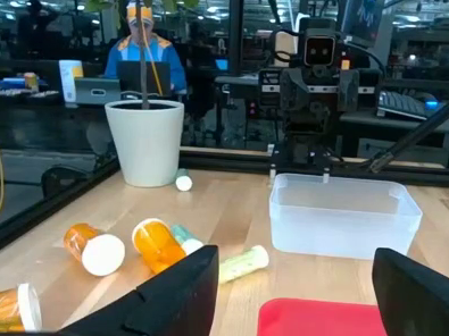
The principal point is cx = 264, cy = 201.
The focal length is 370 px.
Tell me the x, y, z offset in cm from the gripper's fingertips to the orange bottle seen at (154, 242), along camera axes x forward, y left, z up.
[30.7, 13.6, -2.7]
